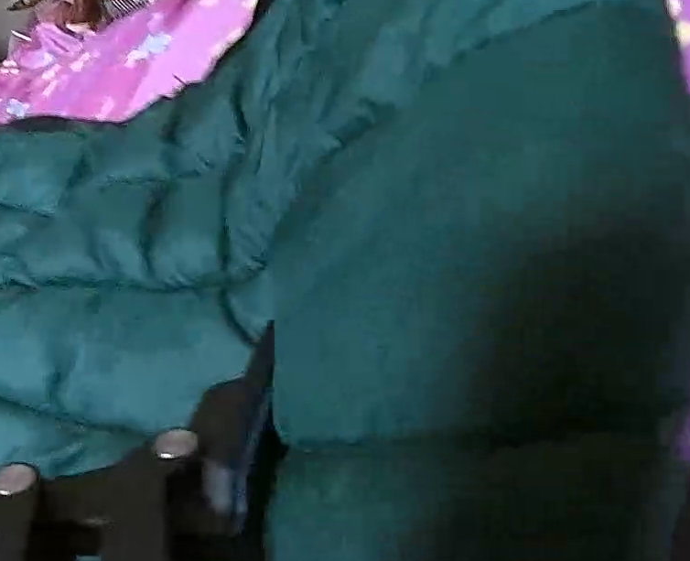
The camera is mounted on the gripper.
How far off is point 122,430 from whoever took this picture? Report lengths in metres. It's roughly 0.154 meters from the lens.
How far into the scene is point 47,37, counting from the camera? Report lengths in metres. 0.812 meters, roughly.
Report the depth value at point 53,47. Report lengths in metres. Somewhere near 0.811 meters.
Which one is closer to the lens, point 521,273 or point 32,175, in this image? I'd say point 521,273.
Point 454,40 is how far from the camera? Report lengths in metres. The camera is 0.102 meters from point 454,40.
